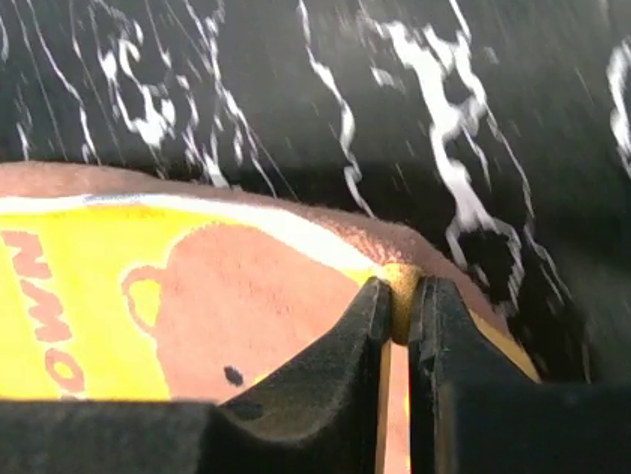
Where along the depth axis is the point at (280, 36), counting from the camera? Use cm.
About 22 centimeters from the camera.
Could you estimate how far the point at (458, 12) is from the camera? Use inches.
Roughly 7 inches from the viewpoint.
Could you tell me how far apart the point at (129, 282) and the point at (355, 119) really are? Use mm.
~144 millimeters
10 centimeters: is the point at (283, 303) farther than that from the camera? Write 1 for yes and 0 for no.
1
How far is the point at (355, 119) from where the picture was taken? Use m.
About 0.21 meters.
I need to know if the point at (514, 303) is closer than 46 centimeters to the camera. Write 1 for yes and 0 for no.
1
